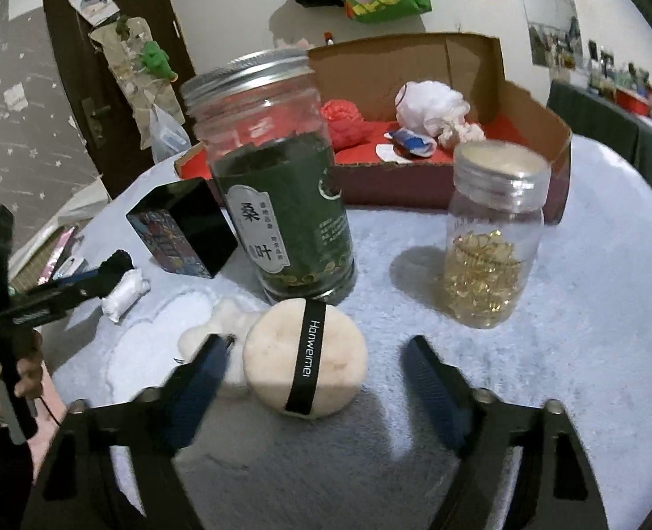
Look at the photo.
Which is farther from the spot the photo was taken from, the surface at (269, 347) or the surface at (182, 193)? -> surface at (182, 193)
Compute the norm of the vector from the surface at (422, 203) to the surface at (269, 347). I need it in m. Round it. Just the number. -> 0.15
Work out how far the surface at (140, 218) is from the camera's viewpoint. I need it in m. Round it. Just the number. -> 0.17
Can you see whether the surface at (422, 203) or the surface at (162, 393) is farther from the camera? -> surface at (422, 203)
What distance is the surface at (97, 286) from the camera at in m? Round it. Just the number. -> 0.17
What distance is the surface at (352, 397) from the camera at in m? Round it. Just the number. -> 0.10
